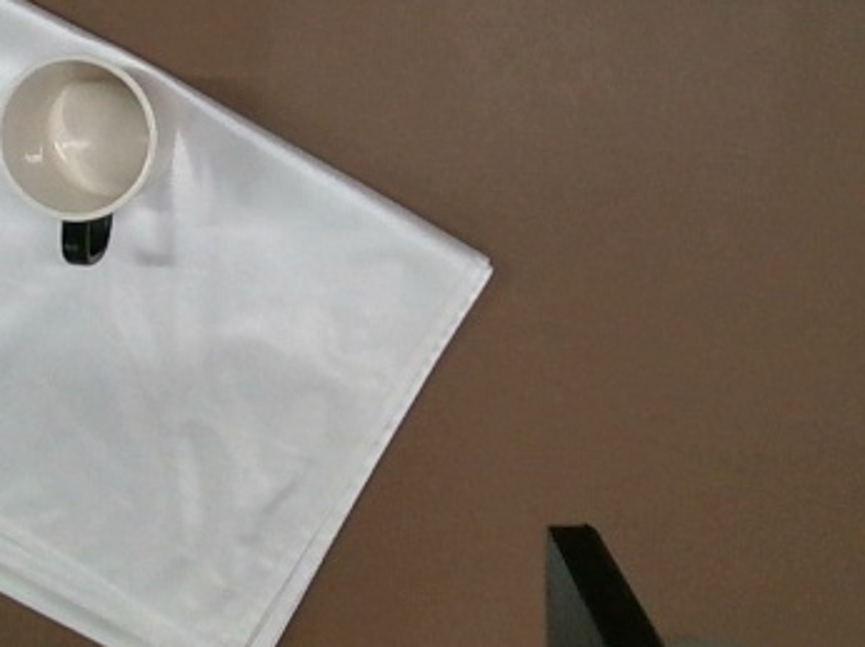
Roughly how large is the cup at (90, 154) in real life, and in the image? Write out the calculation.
Physical span ≈ 10.3 cm
Endpoints: (32, 70), (124, 203)
Apparent span = √((124 - 32)² + (203 - 70)²) = 162 px
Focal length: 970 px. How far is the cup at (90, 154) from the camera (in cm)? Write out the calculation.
Distance = focal length × physical span / apparent span = 970 × 10.3 / 162 = 61.7 cm
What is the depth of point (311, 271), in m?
0.631
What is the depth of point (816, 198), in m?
0.619
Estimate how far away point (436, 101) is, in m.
0.624
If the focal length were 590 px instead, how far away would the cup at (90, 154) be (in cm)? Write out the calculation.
Distance = focal length × physical span / apparent span = 590 × 10.3 / 162 = 37.5 cm
